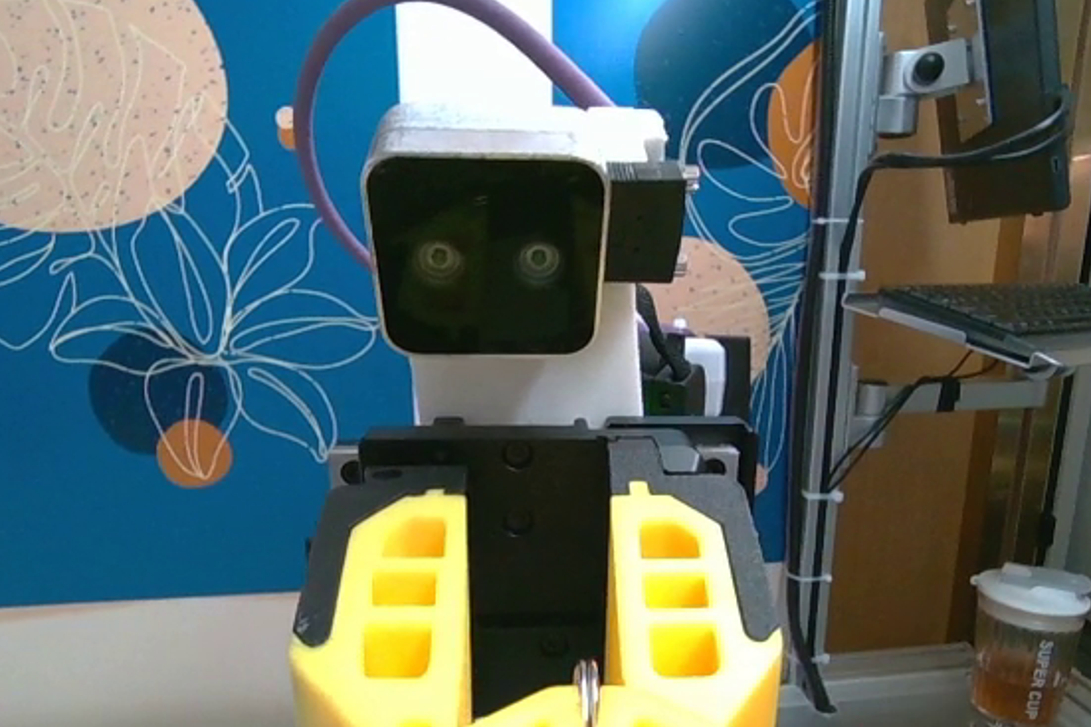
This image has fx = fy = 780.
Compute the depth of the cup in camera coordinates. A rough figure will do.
68 centimeters.
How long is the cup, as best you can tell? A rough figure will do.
14 centimeters.
